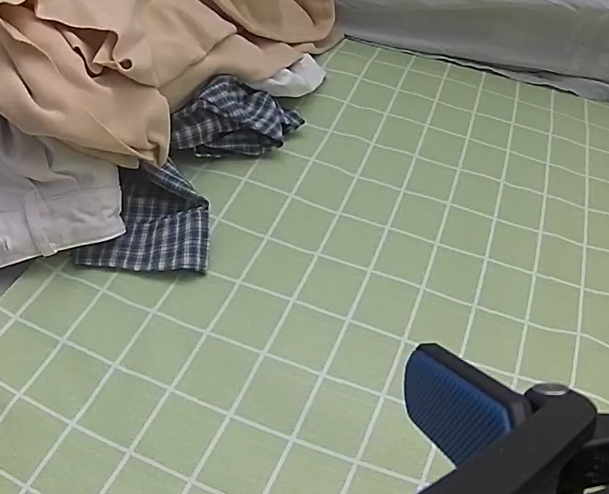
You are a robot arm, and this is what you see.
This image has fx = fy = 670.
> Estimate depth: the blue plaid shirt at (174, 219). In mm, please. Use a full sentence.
In this image, the depth of the blue plaid shirt at (174, 219) is roughly 454 mm.
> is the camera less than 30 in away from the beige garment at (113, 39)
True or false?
true
